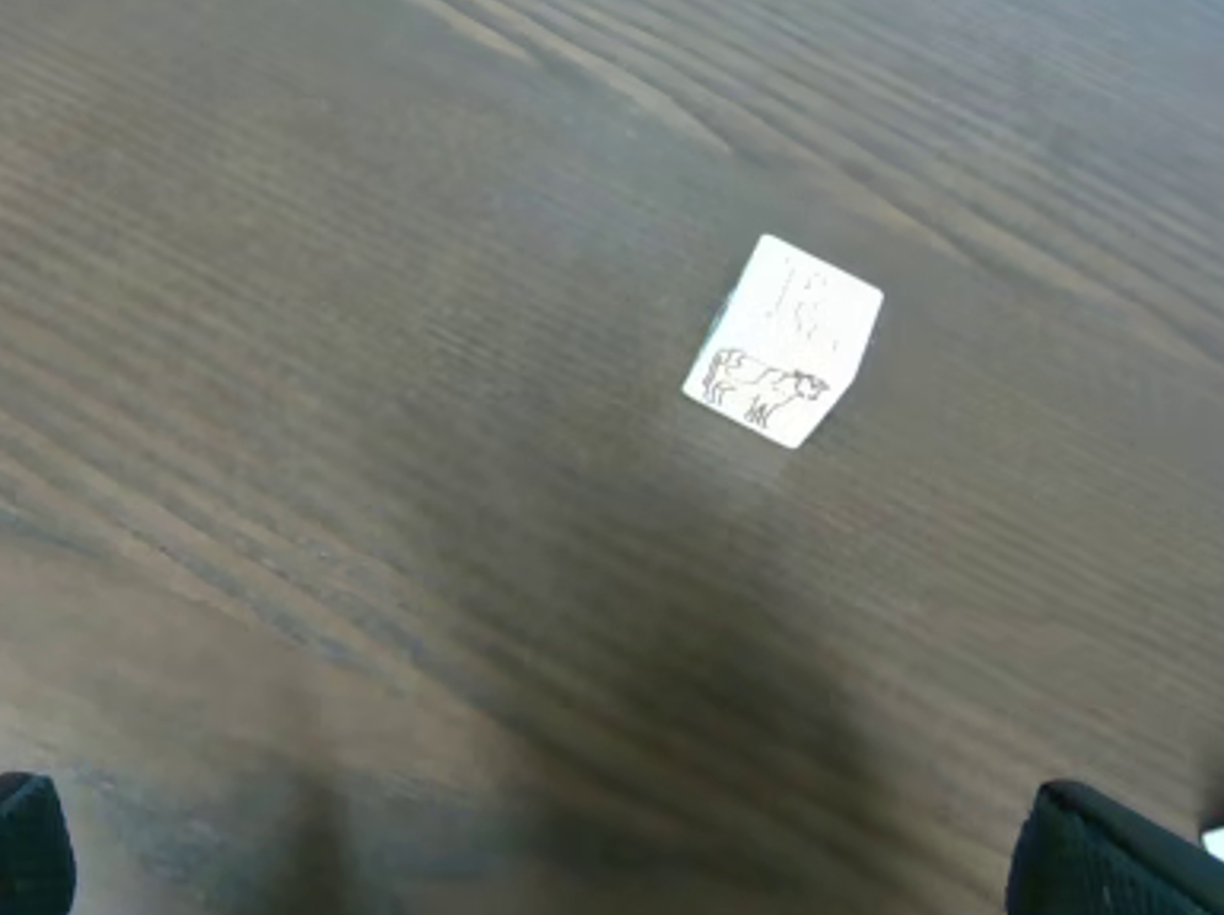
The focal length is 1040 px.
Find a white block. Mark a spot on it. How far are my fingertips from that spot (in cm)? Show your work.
Where the fingertips would meet: at (522, 833), depth ~ 9.5 cm
White block: at (790, 335), depth ~ 21.8 cm
Forward = object depth - fingertip depth = 21.8 - 9.5 = 12.3 cm
Right of the fingertips ~ 5.5 cm
Down from the fingertips ~ -6.2 cm
Straight-line distance = sqrt(forward**2 + right**2 + down**2) = sqrt(12.3**2 + 5.5**2 + (-6.2)**2) = 14.8 cm
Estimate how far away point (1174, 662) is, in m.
0.23
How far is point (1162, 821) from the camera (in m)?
0.21
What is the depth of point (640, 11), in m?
0.31
